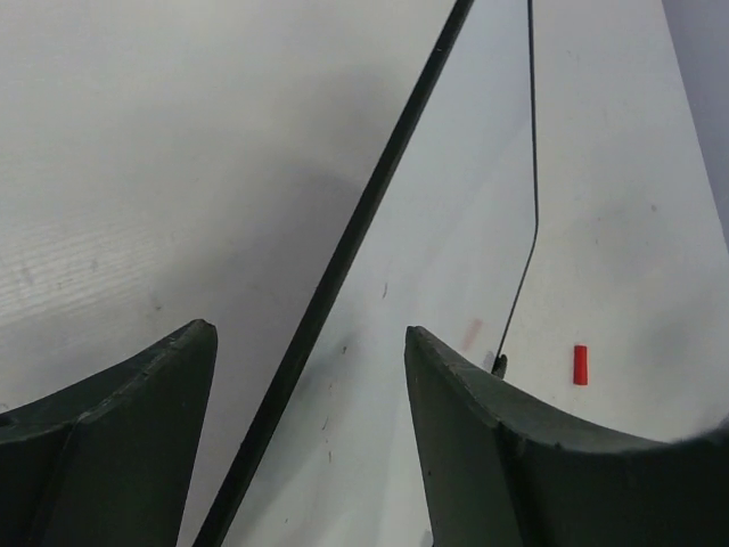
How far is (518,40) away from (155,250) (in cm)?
24.5

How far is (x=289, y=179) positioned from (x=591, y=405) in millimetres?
412

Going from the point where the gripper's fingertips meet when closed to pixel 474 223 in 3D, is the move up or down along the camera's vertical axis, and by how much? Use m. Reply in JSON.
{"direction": "up", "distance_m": 0.046}

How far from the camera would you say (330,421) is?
6.63 inches

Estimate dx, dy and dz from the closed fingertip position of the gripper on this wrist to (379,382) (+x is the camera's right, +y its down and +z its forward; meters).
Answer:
(0.023, 0.025, 0.052)

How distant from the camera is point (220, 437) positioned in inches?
12.29

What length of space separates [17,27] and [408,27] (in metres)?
0.311

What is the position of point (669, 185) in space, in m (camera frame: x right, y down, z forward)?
(0.414, -0.120, 0.705)

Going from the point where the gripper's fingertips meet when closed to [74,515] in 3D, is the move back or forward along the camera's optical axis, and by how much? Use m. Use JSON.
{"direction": "back", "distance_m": 0.081}

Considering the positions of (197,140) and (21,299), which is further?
(197,140)

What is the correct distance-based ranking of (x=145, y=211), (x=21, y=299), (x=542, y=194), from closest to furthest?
(x=21, y=299) < (x=145, y=211) < (x=542, y=194)

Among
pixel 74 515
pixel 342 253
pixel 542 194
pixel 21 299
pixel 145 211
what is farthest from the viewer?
pixel 542 194

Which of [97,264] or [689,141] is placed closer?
[97,264]

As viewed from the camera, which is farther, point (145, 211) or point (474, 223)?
point (145, 211)

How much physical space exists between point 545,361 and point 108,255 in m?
0.417

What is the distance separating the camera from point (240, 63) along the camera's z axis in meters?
0.349

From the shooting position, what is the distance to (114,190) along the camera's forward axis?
0.290 metres

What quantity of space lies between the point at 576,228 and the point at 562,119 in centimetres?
12.5

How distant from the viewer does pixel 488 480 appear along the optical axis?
0.077 metres

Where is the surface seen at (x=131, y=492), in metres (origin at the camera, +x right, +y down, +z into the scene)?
(-0.043, 0.041, 0.088)

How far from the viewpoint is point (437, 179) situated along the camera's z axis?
0.689 feet

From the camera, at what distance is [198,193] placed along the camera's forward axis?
32.1 centimetres

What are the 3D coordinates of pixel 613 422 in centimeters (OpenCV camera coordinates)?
(27.7, 16.6, 56.9)

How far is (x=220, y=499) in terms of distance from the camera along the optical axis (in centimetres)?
12.9

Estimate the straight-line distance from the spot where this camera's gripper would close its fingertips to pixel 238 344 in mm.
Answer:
193

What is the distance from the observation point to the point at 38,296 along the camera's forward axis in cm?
26.1

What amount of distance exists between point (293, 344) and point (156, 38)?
10.62 inches
